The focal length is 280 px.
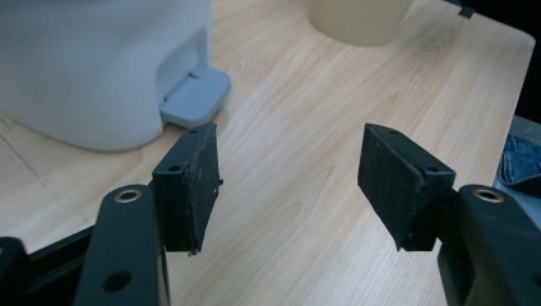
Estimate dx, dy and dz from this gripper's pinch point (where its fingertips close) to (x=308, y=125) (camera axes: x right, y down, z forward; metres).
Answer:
(0.027, -0.029, 0.162)

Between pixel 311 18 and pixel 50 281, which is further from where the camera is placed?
pixel 311 18

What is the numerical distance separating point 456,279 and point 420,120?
0.877ft

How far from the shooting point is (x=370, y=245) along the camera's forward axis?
207 mm

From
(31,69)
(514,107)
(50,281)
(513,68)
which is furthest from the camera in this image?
(513,68)

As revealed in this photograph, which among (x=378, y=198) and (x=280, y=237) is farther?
(x=280, y=237)

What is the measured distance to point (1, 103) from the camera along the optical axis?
0.697 feet

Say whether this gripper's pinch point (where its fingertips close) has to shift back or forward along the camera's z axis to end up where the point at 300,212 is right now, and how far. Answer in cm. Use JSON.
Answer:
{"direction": "forward", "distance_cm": 10.5}

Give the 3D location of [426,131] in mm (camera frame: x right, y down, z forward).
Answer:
(164, -22, 290)

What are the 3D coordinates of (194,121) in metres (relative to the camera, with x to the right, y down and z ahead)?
(-0.061, -0.025, 0.223)

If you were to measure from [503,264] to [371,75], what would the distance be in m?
0.32

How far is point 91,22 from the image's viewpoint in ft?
0.47

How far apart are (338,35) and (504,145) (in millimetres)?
236

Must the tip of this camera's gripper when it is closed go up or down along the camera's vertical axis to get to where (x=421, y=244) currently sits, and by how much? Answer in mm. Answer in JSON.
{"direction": "down", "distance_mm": 25}

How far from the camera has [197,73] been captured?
0.834 ft

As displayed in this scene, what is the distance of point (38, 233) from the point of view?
0.18 meters

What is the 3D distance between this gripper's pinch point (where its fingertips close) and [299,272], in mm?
112

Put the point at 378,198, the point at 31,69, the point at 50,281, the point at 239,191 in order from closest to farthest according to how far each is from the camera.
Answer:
1. the point at 50,281
2. the point at 378,198
3. the point at 31,69
4. the point at 239,191

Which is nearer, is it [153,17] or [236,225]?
[153,17]

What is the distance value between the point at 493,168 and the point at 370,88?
0.15 m

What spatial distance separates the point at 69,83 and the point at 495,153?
0.38 m

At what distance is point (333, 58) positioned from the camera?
0.35 meters

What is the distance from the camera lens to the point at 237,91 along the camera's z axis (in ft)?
0.95

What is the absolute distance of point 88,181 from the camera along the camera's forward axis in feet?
0.69

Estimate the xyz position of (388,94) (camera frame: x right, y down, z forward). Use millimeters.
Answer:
(136, -68, 320)

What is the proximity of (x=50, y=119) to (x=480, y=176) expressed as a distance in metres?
0.37

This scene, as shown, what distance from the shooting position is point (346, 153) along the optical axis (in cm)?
25.8
